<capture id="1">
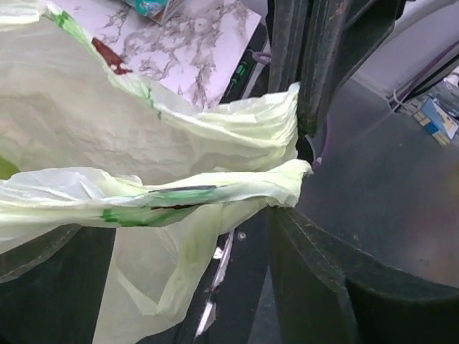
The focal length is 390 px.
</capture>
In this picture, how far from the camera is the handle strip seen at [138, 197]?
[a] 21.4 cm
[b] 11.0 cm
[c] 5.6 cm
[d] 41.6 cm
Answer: b
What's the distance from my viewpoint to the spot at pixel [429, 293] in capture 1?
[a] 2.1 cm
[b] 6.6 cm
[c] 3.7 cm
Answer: b
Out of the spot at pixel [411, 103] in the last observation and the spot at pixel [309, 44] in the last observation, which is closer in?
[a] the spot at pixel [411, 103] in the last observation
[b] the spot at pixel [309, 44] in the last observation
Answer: b
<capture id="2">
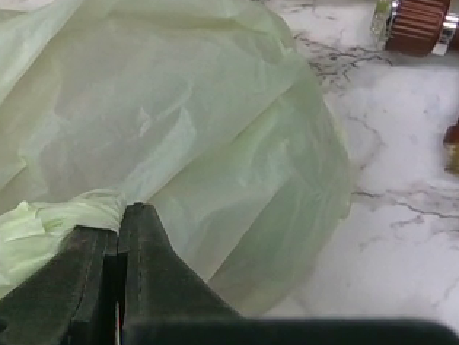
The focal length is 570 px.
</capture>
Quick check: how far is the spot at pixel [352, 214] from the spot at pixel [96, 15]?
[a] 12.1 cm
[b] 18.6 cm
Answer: b
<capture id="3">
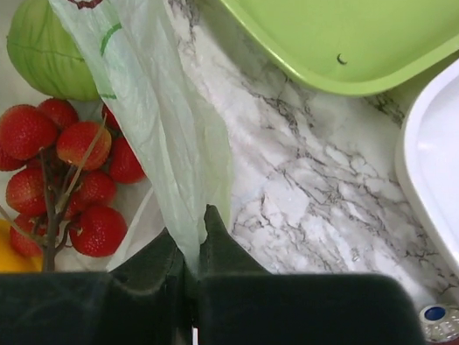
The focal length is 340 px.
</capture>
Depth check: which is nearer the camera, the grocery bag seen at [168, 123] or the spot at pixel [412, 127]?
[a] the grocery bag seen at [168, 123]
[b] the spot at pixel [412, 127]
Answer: a
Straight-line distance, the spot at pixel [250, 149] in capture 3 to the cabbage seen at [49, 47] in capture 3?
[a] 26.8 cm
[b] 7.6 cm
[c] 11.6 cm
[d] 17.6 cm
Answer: d
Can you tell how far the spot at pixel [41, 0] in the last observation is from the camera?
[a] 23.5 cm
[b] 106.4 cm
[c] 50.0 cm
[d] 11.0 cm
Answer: a
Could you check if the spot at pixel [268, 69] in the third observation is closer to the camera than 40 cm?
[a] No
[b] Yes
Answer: b
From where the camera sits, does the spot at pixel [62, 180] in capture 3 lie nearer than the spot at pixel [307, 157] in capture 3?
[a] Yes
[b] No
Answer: a
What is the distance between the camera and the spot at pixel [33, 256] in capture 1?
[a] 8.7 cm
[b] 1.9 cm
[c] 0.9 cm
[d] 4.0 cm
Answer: a
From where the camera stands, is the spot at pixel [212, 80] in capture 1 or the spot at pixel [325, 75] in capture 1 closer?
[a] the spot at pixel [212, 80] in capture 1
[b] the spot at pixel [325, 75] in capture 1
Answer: b
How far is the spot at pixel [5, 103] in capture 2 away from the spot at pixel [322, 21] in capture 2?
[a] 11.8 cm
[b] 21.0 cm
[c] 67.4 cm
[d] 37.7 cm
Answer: b
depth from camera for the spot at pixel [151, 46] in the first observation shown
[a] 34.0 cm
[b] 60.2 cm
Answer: b
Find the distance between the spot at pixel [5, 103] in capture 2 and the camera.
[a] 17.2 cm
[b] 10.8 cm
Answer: a
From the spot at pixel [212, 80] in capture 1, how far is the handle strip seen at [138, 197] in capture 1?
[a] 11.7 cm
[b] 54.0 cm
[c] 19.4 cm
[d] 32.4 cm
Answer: b
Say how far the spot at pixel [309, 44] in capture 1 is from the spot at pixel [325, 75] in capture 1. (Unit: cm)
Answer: 1.2 cm
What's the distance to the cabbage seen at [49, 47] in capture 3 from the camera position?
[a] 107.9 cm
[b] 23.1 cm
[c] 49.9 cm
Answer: b
